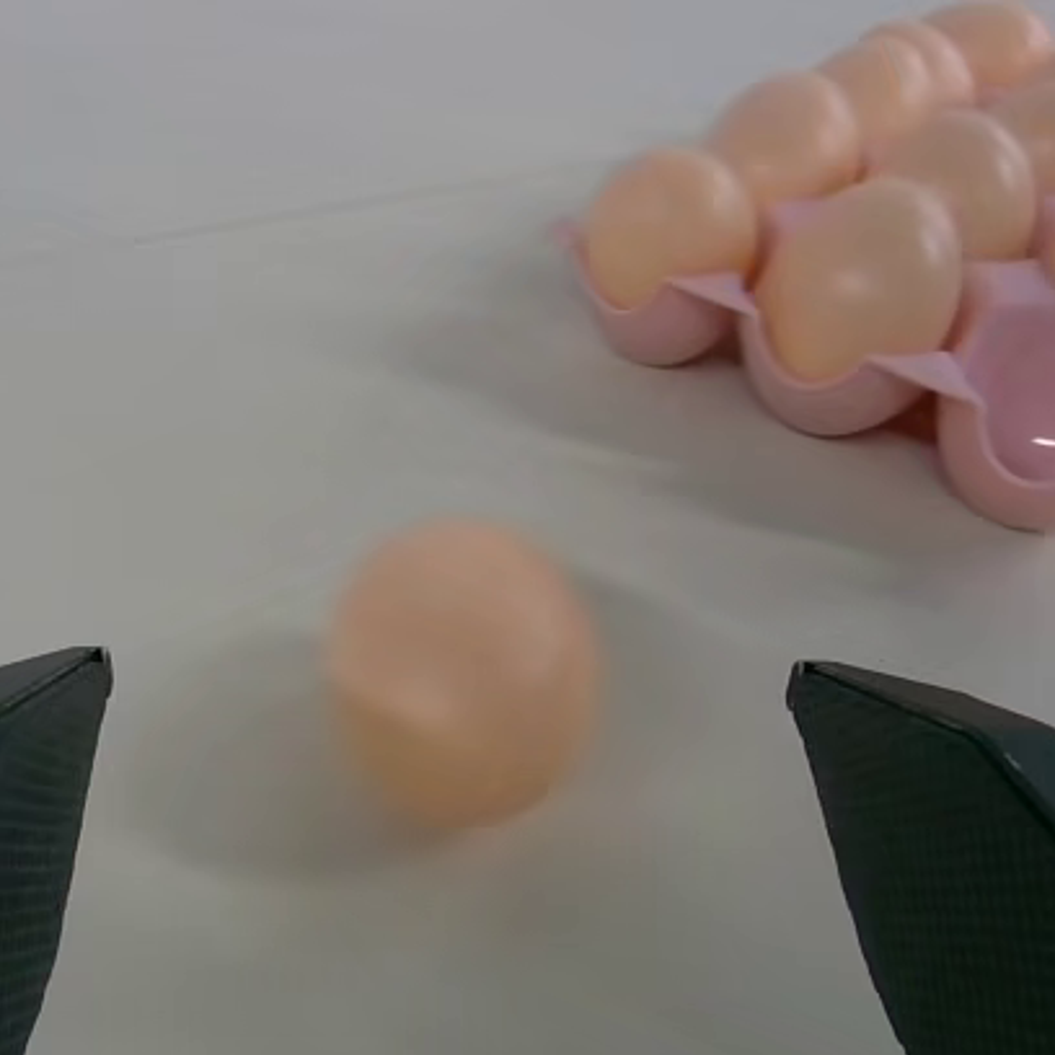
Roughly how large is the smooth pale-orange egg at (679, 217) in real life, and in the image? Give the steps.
Actual span ~ 3.4 cm
Endpoints: (582, 248), (747, 196)
Apparent span = sqrt((747 - 582)**2 + (248 - 196)**2) = 173 px
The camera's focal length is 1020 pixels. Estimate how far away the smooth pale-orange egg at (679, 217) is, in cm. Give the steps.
Distance from the camera = focal length * actual span / apparent span = 1020 * 3.4 / 173 = 20.0 cm
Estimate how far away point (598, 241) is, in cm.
21.0
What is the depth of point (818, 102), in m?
0.217
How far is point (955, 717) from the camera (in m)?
0.077
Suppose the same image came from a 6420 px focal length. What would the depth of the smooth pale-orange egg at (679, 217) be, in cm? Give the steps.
Distance from the camera = focal length * actual span / apparent span = 6420 * 3.4 / 173 = 126.2 cm
